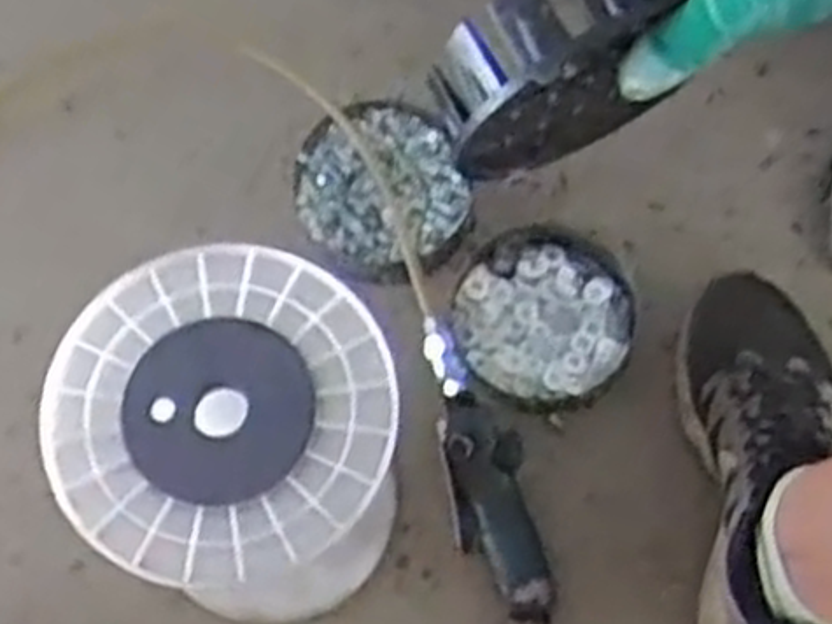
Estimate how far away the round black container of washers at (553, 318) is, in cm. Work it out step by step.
Endpoints: (542, 225), (542, 413)
Real span ≈ 13.9 cm
Span in pixels = 413 − 225 = 188 px
Focal length ≈ 1320 px
Distance from the camera = focal length × real span / span in pixels = 1320 × 13.9 / 188 = 97.6 cm
